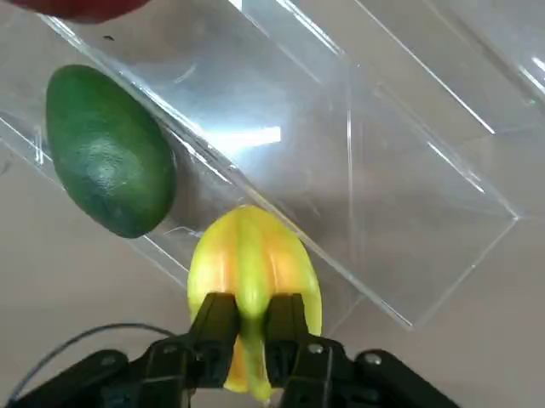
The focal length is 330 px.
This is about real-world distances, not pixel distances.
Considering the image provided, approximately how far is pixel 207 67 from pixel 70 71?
0.09m

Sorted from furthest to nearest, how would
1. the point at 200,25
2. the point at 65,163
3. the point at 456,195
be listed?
the point at 456,195 > the point at 200,25 > the point at 65,163

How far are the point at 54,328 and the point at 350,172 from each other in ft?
0.83

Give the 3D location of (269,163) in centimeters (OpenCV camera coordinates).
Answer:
(-0.4, -3.2, 24.2)

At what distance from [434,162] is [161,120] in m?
0.20

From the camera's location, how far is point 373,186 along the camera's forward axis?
24.7 cm

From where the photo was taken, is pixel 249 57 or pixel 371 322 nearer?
pixel 249 57

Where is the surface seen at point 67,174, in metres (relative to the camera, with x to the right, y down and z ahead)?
(-0.102, -0.016, 0.160)

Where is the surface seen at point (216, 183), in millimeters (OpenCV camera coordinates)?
(-43, -18, 242)

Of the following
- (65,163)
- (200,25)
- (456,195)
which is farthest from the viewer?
(456,195)

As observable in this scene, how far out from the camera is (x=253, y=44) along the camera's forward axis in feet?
0.76

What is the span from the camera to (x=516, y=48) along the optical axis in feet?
0.79

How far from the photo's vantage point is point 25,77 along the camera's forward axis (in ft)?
0.75

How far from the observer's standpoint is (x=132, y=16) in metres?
0.23

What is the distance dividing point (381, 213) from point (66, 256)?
0.782 feet

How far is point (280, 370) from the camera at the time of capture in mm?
114

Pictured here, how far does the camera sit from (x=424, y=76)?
0.24 m

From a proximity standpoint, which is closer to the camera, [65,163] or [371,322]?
[65,163]

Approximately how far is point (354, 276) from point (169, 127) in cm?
17.8

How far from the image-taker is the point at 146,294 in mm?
250

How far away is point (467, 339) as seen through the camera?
263 millimetres

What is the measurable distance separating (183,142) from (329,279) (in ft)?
0.49

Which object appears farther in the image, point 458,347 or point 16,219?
point 458,347
